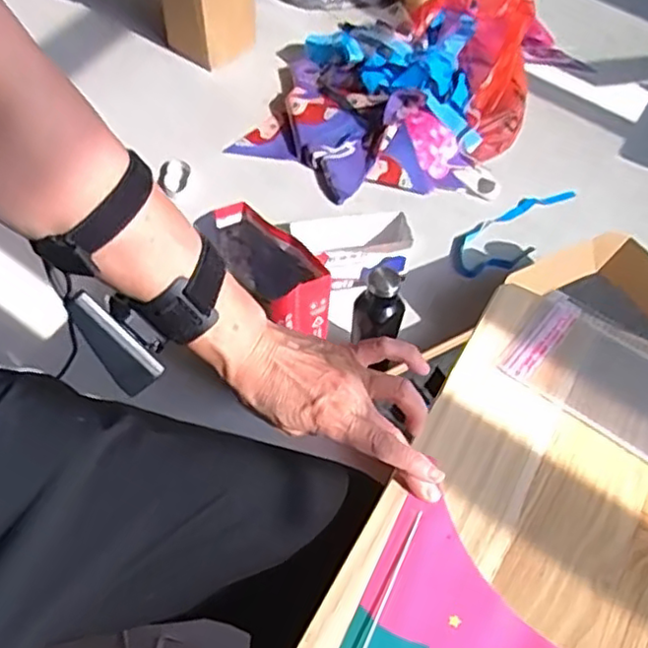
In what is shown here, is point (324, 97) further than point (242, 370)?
Yes

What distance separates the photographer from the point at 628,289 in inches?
44.86

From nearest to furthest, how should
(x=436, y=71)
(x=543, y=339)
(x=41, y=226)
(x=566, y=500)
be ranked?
(x=41, y=226) < (x=566, y=500) < (x=543, y=339) < (x=436, y=71)

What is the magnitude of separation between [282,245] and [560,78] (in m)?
1.049

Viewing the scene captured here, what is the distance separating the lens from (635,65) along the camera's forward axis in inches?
67.97

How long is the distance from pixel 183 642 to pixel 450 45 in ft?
4.535

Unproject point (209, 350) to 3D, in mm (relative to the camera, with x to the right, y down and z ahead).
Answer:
(-72, 20, 416)

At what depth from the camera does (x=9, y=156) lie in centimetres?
32.9

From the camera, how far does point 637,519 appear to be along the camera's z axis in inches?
16.98

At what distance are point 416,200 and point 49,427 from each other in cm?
107.9

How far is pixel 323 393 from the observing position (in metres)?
0.424

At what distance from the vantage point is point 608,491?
0.443 m

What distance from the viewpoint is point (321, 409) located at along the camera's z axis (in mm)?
421

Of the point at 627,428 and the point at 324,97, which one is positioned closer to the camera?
the point at 627,428

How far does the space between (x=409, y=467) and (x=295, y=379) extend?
94 millimetres

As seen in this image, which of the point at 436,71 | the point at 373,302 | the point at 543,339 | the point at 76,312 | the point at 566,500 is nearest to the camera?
the point at 76,312

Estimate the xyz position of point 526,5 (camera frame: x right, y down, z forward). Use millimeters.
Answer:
(402, -610, 1418)

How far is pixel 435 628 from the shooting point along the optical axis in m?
0.376

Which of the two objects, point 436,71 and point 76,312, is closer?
point 76,312

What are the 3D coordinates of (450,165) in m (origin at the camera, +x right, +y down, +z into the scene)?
(0.263, -0.311, 1.422)

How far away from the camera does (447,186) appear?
1.424 meters

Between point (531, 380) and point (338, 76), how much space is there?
47.30 inches

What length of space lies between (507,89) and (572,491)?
1.218 meters
